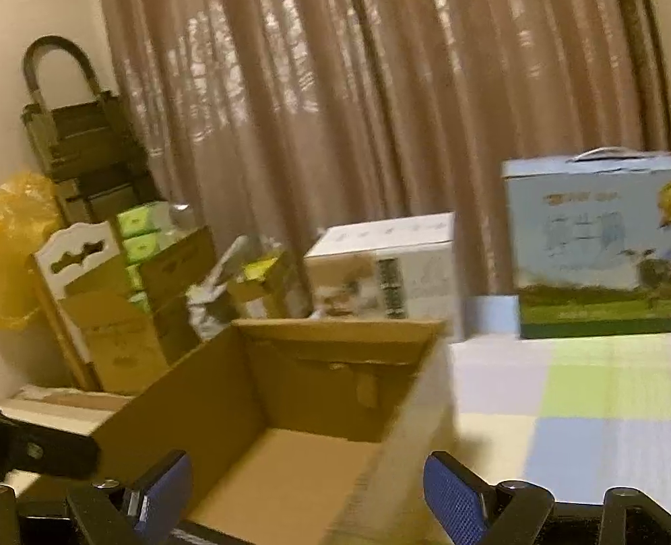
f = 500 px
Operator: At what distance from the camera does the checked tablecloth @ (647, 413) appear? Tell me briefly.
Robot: About 16.0 inches from the camera.
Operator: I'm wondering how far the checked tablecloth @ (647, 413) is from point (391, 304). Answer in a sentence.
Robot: I'd say 13.0 inches.
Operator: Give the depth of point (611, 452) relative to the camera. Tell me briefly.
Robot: 14.7 inches or so.
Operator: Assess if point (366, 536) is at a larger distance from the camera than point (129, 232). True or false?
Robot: False.
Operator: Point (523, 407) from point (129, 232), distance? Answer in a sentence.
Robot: The distance is about 51.2 inches.
